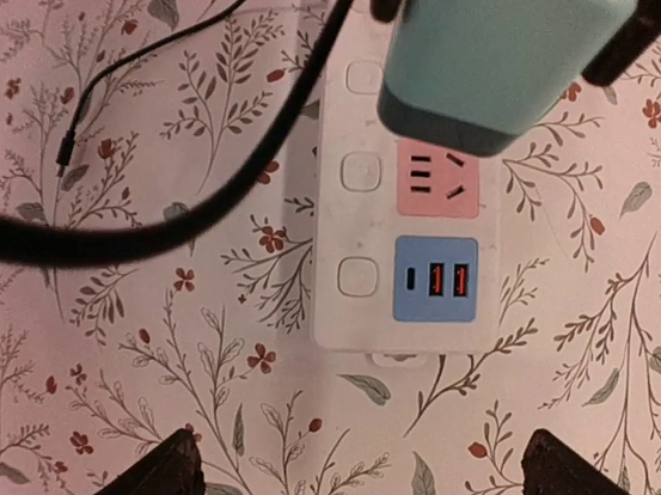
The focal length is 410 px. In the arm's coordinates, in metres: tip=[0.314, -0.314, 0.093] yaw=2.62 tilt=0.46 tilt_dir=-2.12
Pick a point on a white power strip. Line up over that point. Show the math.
White power strip: at (359, 224)
Where the gripper would land: (359, 365)
Offset right in the picture ≈ -0.001 m
Offset up in the picture ≈ 0.064 m
Picture right, in the arm's axes = (cos(yaw), sin(yaw)) = (cos(2.62), sin(2.62)) = (-0.867, 0.498)
Picture up, in the arm's axes = (-sin(yaw), cos(yaw)) = (-0.498, -0.867)
Move = offset right · picture right + offset up · picture up = -0.001 · (-0.867, 0.498) + 0.064 · (-0.498, -0.867) = (-0.031, -0.056) m
New position = tip + move = (0.314, -0.314) + (-0.031, -0.056) = (0.283, -0.370) m
Distance to move = √((-0.031)² + (-0.056)²) = 0.064 m
Lined up before moving (within 0.02 m)? 0.064 ≥ 0.02, so no
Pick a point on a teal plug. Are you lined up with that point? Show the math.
Teal plug: at (508, 52)
Where the gripper would land: (359, 365)
Offset right in the picture ≈ 0.018 m
Offset up in the picture ≈ 0.077 m
Picture right, in the arm's axes = (cos(yaw), sin(yaw)) = (cos(2.62), sin(2.62)) = (-0.867, 0.498)
Picture up, in the arm's axes = (-sin(yaw), cos(yaw)) = (-0.498, -0.867)
Move = offset right · picture right + offset up · picture up = 0.018 · (-0.867, 0.498) + 0.077 · (-0.498, -0.867) = (-0.054, -0.058) m
New position = tip + move = (0.314, -0.314) + (-0.054, -0.058) = (0.260, -0.372) m
Distance to move = √((-0.054)² + (-0.058)²) = 0.079 m
Lined up (within 0.02 m)? 0.079 ≥ 0.02, so no
